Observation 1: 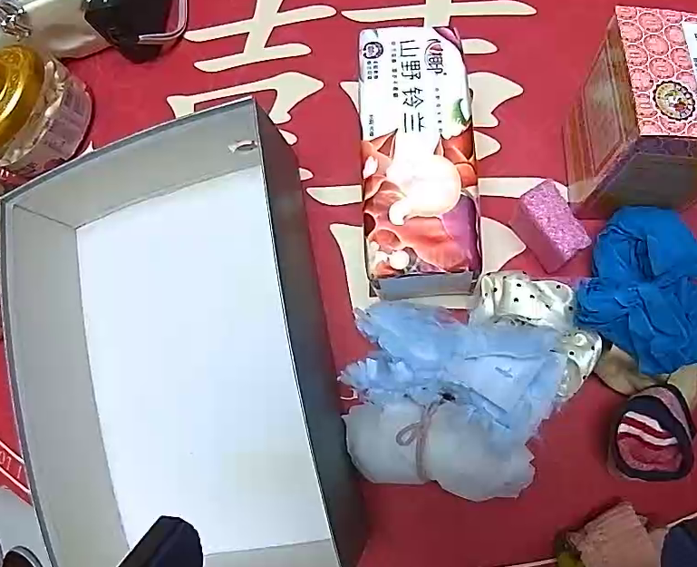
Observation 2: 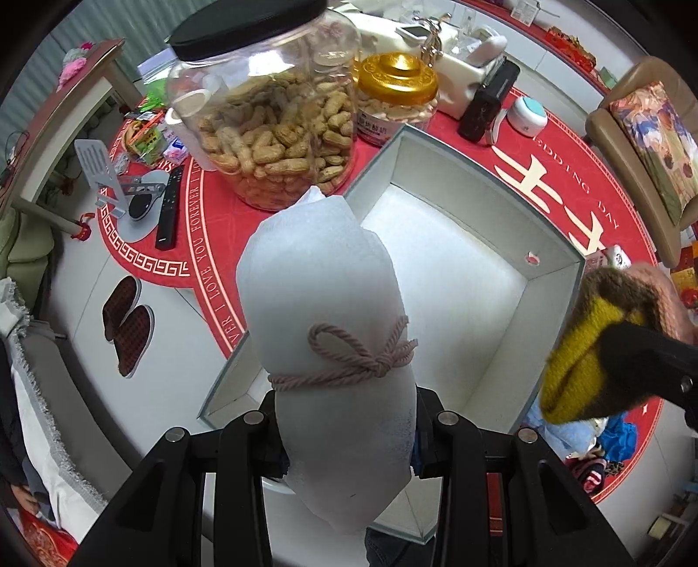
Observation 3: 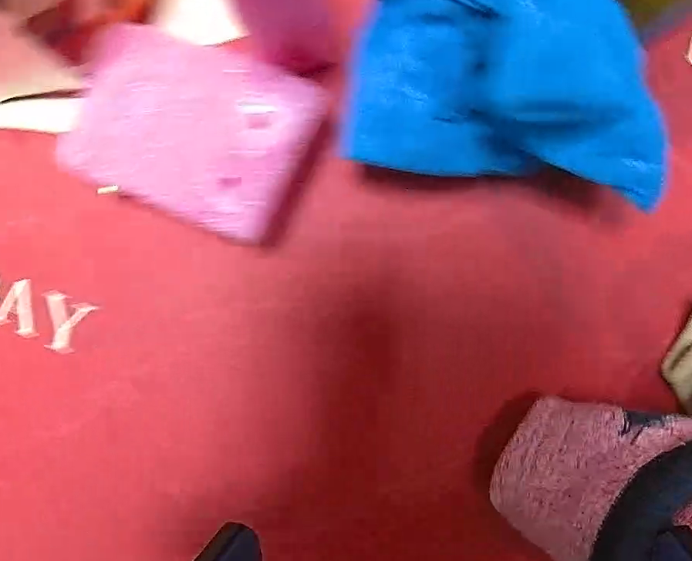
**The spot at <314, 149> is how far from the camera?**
The spot at <314, 149> sits about 13.2 cm away.

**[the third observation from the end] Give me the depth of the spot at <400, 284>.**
Somewhere near 31.6 cm.

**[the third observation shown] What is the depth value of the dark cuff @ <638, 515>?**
It's about 7.7 cm away.

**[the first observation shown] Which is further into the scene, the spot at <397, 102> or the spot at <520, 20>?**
That's the spot at <520, 20>.

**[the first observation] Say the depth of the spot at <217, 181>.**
Estimated at 41.4 cm.

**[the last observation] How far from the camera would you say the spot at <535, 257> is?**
It's 13.3 cm away.

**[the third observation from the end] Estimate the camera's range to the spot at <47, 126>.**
About 40.5 cm from the camera.

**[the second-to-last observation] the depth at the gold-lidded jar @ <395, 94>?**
I'd say 21.0 cm.

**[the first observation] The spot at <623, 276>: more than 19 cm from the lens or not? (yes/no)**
Yes.

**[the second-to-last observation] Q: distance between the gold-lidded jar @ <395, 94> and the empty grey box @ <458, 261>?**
They're about 19.1 cm apart.

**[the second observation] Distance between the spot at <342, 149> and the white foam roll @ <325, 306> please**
22.6 cm

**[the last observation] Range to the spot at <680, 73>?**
Depth: 13.1 cm.

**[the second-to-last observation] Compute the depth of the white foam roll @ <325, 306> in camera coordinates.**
7.0 cm, roughly.

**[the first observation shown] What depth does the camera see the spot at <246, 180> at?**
The camera is 41.6 cm from the spot at <246, 180>.

